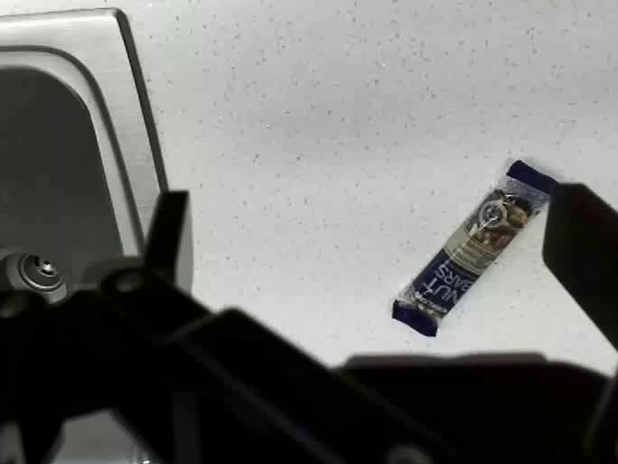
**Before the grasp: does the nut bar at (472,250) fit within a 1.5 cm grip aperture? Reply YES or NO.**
NO

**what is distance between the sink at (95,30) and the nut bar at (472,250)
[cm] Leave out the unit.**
32.0

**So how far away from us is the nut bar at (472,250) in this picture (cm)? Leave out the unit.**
48.9

